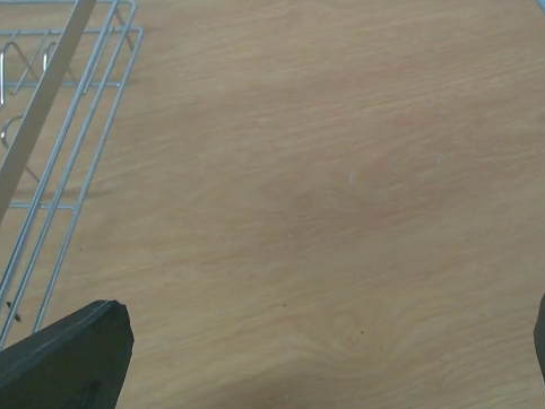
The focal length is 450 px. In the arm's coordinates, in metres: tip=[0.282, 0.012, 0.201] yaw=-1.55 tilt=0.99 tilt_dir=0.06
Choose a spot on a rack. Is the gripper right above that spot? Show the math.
Rack: at (53, 58)
Going straight down, the gripper lands at: (355, 394)
Error right in the picture ≈ -0.168 m
Error up in the picture ≈ 0.166 m
Picture right, in the arm's axes = (cos(yaw), sin(yaw)) = (cos(-1.55), sin(-1.55)) = (0.021, -1.000)
Picture up, in the arm's axes = (-sin(yaw), cos(yaw)) = (1.000, 0.021)
Move = error right * picture right + error up * picture up = -0.168 * (0.021, -1.000) + 0.166 * (1.000, 0.021) = (0.162, 0.171) m
New position = tip + move = (0.282, 0.012) + (0.162, 0.171) = (0.444, 0.183) m
Length of the move = sqrt(0.162^2 + 0.171^2) = 0.236 m
Lined up (within 0.02 m)? 0.236 >= 0.02, so no
